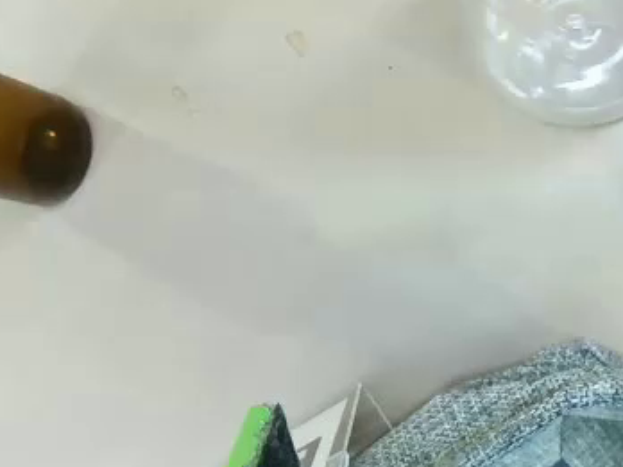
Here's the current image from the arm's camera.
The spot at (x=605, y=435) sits 202 mm from the camera.
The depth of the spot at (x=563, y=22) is 233 mm.
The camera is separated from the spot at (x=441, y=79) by 247 mm.
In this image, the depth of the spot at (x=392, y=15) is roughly 257 mm.
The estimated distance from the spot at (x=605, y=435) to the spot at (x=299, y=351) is 122 mm.
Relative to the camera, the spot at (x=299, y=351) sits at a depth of 257 mm.
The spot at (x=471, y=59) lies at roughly 244 mm from the camera.
